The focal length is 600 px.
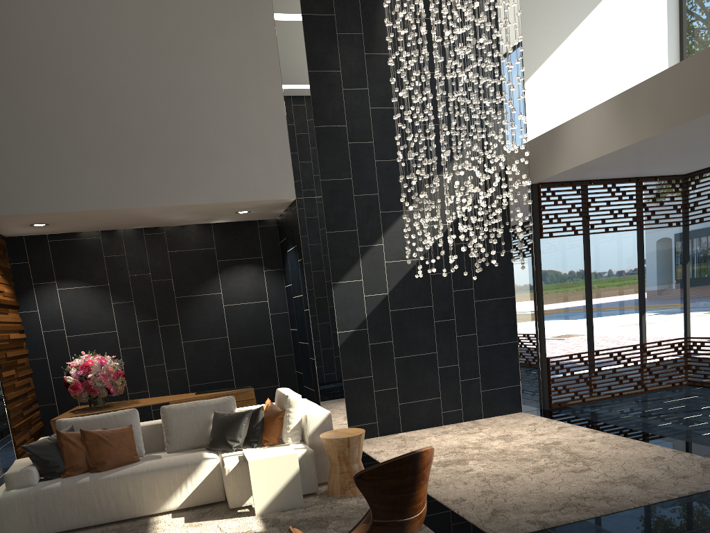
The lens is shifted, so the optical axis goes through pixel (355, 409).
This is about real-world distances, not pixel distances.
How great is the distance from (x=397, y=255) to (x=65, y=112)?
3668 millimetres

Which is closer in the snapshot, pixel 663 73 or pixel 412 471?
pixel 412 471

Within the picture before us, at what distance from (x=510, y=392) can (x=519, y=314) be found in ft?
3.25

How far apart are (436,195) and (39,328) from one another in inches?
194

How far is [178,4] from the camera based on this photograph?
596 centimetres

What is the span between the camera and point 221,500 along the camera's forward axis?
5201 mm

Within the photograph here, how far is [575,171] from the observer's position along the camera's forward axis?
22.1 ft

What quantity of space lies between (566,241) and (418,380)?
8.61 feet

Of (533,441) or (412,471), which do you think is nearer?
(412,471)

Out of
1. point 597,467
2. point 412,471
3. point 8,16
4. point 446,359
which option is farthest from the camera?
point 446,359

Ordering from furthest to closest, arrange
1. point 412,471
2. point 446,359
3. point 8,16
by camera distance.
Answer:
point 446,359, point 8,16, point 412,471

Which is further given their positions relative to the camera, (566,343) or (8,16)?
(566,343)

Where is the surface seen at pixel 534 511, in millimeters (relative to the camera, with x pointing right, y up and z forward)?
(1272, -720, 4243)

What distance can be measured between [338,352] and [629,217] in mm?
4192

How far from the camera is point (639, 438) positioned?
5.89 m

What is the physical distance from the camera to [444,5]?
5406 millimetres

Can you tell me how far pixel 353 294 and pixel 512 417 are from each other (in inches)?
98.6

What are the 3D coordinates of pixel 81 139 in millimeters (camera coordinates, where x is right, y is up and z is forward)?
(-2688, 2655, 5874)

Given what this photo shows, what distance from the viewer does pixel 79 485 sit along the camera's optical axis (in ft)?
15.9

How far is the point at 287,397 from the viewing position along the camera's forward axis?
5301 mm

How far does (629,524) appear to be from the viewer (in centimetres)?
387

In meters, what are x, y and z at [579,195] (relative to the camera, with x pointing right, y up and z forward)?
(2.80, 2.68, 7.46)

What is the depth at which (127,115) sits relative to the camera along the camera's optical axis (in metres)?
5.96
